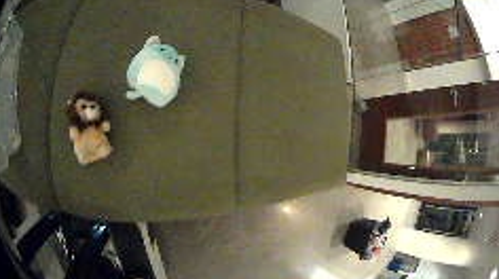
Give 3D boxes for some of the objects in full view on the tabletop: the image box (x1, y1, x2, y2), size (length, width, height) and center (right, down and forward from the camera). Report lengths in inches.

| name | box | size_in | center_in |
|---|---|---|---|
| light blue plush toy | [127, 36, 186, 108] | [5.3, 4.4, 4.6] | [-8.0, -5.4, 11.9] |

